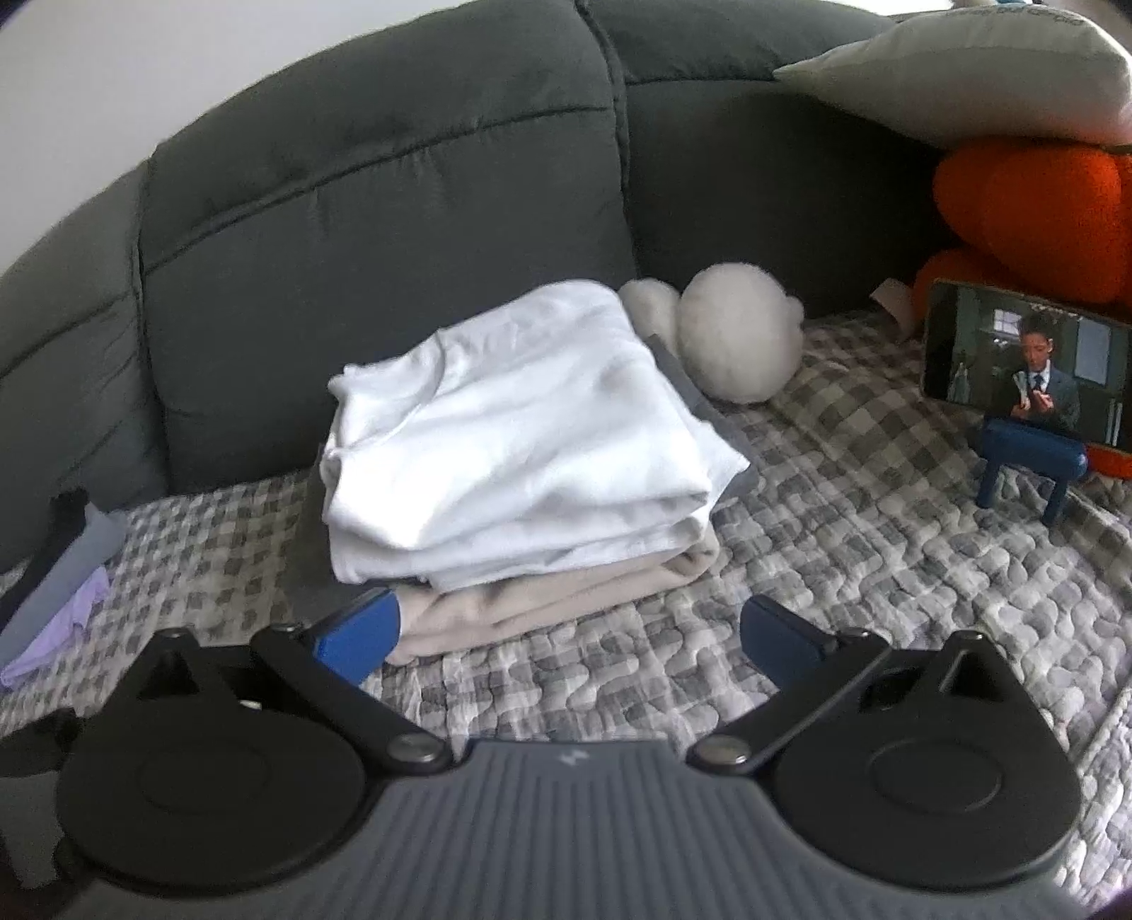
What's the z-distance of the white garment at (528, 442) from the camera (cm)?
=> 23.5
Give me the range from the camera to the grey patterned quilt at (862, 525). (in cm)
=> 27.7
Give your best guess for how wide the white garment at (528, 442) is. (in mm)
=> 169
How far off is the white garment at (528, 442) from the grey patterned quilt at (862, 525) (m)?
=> 0.202
